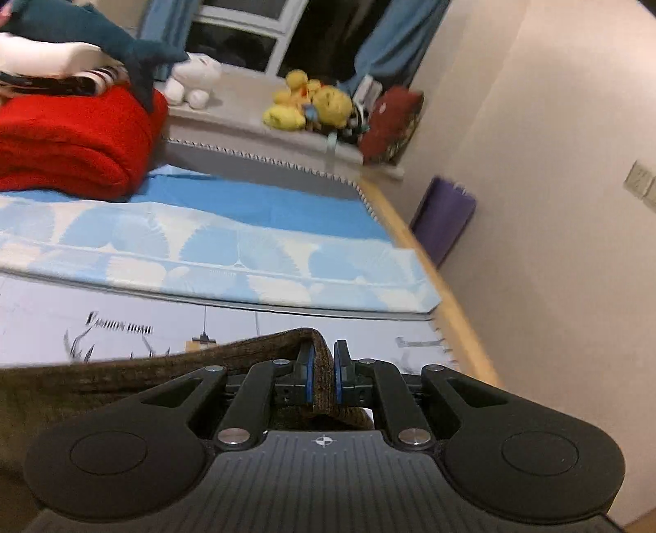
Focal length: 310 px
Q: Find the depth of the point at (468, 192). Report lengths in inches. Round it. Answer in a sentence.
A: Relative to the camera, the point at (468, 192) sits at a depth of 46 in.
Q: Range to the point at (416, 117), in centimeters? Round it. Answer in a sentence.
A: Seen from the camera, the point at (416, 117) lies at a depth of 113 cm.
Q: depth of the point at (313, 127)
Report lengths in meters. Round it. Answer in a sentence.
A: The z-distance from the camera to the point at (313, 127) is 1.21 m.
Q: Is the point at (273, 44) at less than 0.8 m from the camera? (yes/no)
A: No
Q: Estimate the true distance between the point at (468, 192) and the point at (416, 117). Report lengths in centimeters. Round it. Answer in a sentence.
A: The direct distance between the point at (468, 192) and the point at (416, 117) works out to 38 cm.
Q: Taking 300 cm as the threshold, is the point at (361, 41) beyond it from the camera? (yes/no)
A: No
